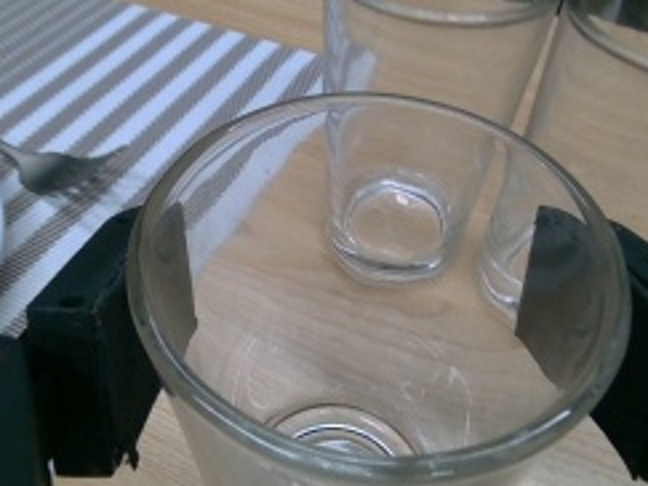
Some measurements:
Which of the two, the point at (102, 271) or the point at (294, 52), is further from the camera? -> point at (294, 52)
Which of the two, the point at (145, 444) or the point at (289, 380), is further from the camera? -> point at (145, 444)
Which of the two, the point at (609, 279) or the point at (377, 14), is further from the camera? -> point at (377, 14)
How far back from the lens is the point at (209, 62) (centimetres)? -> 30.8
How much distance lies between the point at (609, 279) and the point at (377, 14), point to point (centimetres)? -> 8.9
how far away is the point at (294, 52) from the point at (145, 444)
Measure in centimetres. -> 22.2
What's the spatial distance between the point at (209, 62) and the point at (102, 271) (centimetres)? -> 25.6
